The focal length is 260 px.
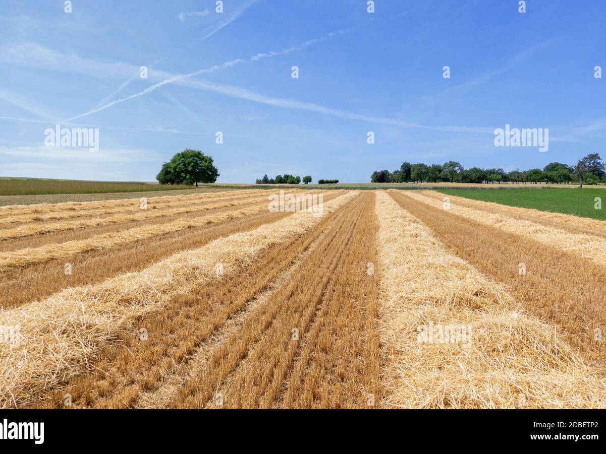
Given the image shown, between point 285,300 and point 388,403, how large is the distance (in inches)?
114

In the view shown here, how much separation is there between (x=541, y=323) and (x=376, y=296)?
9.13 feet

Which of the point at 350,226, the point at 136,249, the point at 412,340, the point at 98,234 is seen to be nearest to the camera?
the point at 412,340

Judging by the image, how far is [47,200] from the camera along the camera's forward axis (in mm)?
25141

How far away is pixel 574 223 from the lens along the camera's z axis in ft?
60.5

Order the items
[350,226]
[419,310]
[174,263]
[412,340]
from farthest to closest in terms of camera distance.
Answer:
1. [350,226]
2. [174,263]
3. [419,310]
4. [412,340]

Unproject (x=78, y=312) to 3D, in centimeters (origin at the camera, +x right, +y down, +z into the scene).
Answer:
(-384, 147, 441)

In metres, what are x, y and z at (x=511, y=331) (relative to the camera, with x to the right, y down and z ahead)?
(3.20, 1.60, 4.15)

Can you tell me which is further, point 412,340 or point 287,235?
point 287,235

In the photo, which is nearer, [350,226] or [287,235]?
[287,235]

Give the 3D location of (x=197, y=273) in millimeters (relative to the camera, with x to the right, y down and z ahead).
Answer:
(-2717, 1191, 6694)

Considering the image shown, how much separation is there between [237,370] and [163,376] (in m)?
0.94

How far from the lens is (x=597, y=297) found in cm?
602

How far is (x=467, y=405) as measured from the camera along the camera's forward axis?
9.69ft

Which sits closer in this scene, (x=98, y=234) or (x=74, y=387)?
(x=74, y=387)

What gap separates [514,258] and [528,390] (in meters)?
7.63

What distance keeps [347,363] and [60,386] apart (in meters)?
3.60

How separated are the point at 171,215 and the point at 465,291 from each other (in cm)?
1866

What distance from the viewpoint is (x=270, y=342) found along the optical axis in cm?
401

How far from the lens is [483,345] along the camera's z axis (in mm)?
3981

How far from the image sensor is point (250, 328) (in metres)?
4.46

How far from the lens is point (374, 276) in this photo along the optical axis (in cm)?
719

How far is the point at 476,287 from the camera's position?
5728 mm
